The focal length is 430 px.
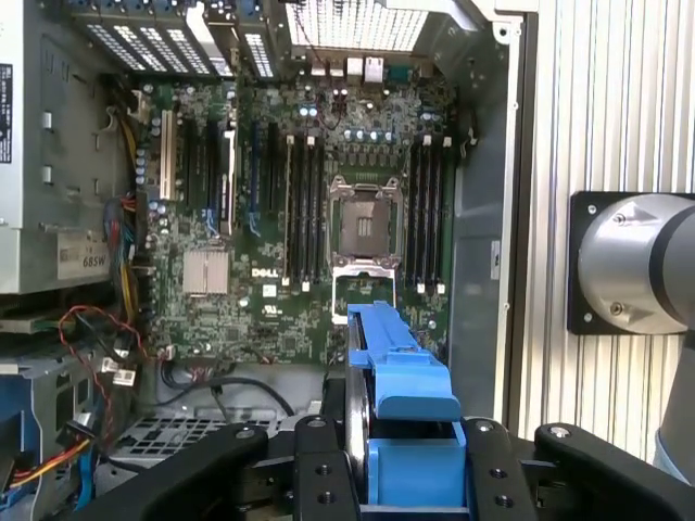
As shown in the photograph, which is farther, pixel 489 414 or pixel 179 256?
pixel 179 256

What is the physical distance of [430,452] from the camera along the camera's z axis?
0.300 ft

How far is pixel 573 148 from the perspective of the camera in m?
0.472

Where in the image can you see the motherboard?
(315,217)

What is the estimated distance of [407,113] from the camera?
435mm

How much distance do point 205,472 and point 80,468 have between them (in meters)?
0.344

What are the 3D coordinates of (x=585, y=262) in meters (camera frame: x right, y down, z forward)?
(0.257, -0.001, 0.460)

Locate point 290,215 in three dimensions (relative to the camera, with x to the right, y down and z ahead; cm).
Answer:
(-6.0, -4.8, 43.1)

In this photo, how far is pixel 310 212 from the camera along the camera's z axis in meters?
0.433

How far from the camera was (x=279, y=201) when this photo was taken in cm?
43.1

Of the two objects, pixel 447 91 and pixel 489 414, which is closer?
pixel 489 414

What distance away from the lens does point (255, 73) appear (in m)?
0.409

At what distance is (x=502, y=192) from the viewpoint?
1.045 feet

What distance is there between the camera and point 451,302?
0.441 metres

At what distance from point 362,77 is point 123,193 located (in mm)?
259

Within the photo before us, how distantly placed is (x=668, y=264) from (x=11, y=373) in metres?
0.524

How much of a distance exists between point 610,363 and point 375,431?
0.489 meters

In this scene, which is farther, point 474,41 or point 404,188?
point 404,188
